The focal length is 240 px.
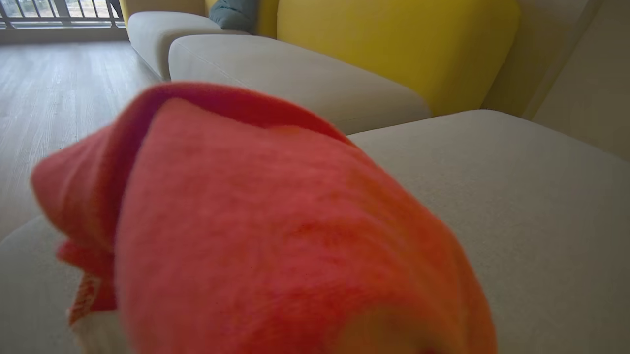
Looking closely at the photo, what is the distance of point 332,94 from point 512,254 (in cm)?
40.6

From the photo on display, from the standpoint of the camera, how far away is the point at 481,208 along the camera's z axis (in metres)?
0.237

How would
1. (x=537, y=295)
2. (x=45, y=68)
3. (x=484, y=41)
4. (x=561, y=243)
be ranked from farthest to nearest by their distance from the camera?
(x=45, y=68)
(x=484, y=41)
(x=561, y=243)
(x=537, y=295)

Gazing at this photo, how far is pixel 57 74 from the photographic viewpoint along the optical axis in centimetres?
130.5

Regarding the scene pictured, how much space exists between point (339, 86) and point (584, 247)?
45.6 centimetres

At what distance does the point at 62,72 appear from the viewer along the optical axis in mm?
1333

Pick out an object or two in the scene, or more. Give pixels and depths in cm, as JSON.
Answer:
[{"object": "seat", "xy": [517, 207], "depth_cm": 24.5}]

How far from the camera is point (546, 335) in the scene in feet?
0.485

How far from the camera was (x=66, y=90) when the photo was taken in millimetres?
1162

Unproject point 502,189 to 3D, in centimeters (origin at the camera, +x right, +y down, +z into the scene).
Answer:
(20.7, 1.4, 26.5)

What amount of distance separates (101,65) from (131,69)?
22.0cm

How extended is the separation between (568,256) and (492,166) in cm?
13.1

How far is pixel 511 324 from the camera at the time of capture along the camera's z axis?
0.152m

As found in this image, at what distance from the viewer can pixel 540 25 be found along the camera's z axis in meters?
0.605

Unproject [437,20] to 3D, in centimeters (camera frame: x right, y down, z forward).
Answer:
(32.3, -41.1, 63.0)

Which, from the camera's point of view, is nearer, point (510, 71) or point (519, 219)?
point (519, 219)

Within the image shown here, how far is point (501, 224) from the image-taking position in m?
0.223

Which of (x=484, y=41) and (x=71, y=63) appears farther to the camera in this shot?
(x=71, y=63)
